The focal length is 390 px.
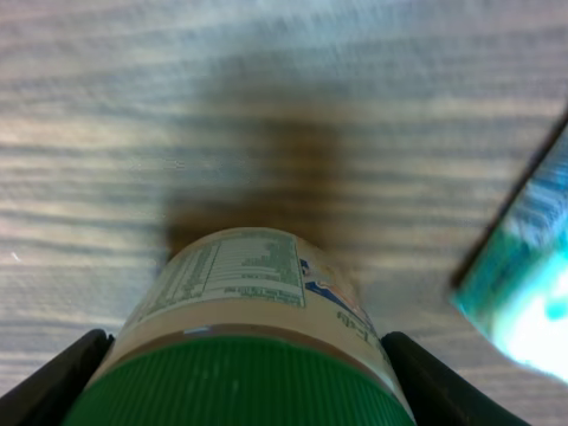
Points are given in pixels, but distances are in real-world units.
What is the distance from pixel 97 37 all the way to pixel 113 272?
0.072 meters

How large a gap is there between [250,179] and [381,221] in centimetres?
4.2

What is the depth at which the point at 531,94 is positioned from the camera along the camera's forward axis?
109 millimetres

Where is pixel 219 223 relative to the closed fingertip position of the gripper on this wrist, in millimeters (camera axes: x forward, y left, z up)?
(24, 13, 31)

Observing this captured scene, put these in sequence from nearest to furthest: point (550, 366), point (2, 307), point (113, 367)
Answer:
point (113, 367) → point (550, 366) → point (2, 307)

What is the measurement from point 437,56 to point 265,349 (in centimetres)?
9.1

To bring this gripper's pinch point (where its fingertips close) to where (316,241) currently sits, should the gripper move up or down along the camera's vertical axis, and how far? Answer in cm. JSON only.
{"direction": "up", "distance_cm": 2.5}

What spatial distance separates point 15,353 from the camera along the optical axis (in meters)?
0.132

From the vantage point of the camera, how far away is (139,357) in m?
0.063

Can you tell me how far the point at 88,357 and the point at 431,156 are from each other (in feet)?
0.333

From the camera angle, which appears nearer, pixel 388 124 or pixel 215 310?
pixel 215 310

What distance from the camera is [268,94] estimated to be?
109mm

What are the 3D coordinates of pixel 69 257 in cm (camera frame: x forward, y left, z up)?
(12.2, 7.1, -1.5)

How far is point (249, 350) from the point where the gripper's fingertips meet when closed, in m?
0.037

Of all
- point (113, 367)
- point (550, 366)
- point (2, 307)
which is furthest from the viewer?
point (2, 307)

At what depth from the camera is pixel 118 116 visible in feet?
0.361

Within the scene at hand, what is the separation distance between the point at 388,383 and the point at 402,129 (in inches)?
2.78

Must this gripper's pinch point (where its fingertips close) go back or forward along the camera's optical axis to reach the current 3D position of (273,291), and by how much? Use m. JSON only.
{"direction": "back", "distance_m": 0.017}

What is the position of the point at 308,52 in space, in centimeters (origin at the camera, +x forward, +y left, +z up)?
(10.6, -0.7, 4.4)

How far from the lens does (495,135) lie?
11.2cm

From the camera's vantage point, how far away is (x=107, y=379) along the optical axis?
0.062 metres

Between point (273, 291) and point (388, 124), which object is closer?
point (273, 291)

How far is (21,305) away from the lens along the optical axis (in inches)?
4.99

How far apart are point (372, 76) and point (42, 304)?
5.12 inches

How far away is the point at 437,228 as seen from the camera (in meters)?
0.120

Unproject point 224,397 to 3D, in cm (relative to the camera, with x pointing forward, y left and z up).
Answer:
(5.3, 0.8, -2.5)
